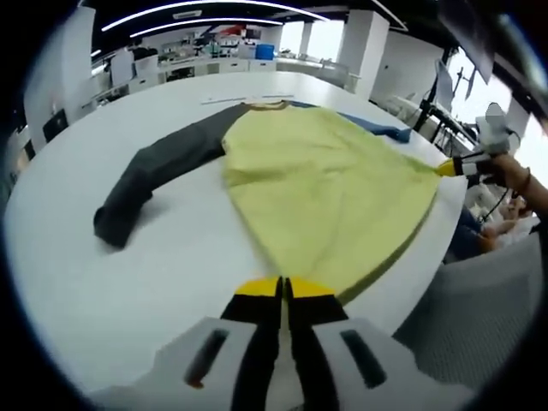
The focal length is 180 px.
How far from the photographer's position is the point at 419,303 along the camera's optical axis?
5.08 inches

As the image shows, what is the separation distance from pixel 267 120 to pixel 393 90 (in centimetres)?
511.8

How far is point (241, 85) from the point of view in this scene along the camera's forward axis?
576mm

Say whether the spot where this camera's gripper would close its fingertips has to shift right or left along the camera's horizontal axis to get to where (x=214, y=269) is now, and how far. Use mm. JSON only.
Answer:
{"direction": "left", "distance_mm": 56}

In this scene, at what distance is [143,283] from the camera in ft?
0.376

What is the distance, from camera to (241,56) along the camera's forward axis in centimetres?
213.9

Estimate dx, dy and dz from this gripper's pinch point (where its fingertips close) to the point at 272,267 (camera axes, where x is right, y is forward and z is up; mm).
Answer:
(-5, 24, -7)

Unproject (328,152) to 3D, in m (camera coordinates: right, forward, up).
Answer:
(0.072, 0.268, 0.075)

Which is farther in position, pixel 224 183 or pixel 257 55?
pixel 257 55

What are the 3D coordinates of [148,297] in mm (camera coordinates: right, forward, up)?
(-116, 108, -84)

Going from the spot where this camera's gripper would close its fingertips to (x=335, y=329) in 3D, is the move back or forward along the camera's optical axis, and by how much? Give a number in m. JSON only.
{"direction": "back", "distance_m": 0.067}

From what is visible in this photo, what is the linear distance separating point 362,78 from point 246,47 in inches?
110.33

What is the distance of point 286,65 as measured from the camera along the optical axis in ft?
7.780

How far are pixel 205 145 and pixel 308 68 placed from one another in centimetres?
323.1

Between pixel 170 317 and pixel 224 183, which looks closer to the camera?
pixel 170 317

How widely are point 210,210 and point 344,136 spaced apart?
0.917 feet

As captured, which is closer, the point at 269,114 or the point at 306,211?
the point at 306,211

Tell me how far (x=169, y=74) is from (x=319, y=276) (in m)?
5.345

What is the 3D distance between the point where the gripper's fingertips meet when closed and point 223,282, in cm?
5.0

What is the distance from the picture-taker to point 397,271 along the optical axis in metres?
0.157

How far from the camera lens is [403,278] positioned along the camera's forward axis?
0.150 meters

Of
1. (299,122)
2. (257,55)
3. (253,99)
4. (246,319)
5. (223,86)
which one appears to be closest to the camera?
(246,319)

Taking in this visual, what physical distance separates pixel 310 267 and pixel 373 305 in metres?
0.076

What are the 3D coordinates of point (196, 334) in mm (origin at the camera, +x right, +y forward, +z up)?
(-34, 51, -53)

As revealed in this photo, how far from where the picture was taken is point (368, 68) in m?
3.072

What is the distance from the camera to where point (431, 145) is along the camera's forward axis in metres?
0.501

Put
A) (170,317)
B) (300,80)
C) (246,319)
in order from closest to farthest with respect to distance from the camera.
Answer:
(246,319), (170,317), (300,80)
